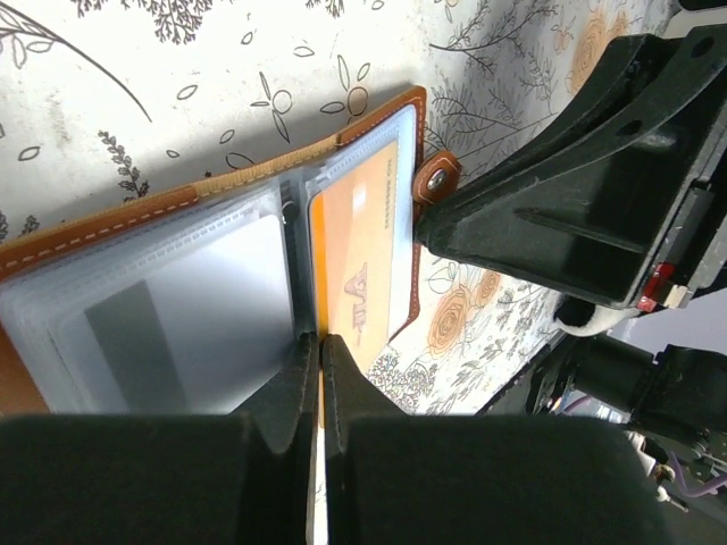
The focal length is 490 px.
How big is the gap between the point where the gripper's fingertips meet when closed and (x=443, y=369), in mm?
153

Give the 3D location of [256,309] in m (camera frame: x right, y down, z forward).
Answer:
(-0.026, 0.009, 0.118)

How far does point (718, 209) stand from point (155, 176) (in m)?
0.189

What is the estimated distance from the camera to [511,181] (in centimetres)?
18.3

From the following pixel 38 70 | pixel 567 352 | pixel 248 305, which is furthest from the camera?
pixel 567 352

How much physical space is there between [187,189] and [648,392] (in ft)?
1.516

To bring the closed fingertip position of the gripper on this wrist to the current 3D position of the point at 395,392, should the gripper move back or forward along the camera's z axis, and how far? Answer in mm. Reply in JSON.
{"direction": "forward", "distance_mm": 101}

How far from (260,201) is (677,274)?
0.535ft

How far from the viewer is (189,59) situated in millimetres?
111

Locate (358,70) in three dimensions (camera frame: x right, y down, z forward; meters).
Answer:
(-0.002, -0.063, 0.153)

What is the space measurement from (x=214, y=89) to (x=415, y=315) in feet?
0.468

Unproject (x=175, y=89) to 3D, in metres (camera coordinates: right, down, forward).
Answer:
(-0.044, -0.042, 0.110)

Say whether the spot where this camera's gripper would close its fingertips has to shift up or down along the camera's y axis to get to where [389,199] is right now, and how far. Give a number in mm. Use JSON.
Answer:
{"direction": "up", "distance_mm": 44}

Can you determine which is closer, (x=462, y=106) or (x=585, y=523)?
(x=585, y=523)

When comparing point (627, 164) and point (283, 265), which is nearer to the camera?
point (283, 265)

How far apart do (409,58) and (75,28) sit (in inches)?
4.31

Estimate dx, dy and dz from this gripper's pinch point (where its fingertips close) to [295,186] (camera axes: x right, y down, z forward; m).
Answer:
(-0.004, -0.041, -0.032)

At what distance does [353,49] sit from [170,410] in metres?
0.115

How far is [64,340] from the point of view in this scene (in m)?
0.082

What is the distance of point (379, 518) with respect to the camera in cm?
2.9

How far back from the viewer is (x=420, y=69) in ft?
0.578

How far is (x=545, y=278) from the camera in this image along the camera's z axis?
0.622 feet

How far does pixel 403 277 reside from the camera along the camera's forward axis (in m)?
0.186

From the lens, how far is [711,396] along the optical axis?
0.413 meters

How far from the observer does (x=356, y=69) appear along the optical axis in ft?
0.499

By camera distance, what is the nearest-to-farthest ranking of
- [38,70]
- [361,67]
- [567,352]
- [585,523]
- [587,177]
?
[585,523]
[38,70]
[361,67]
[587,177]
[567,352]

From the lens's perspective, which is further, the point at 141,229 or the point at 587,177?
the point at 587,177
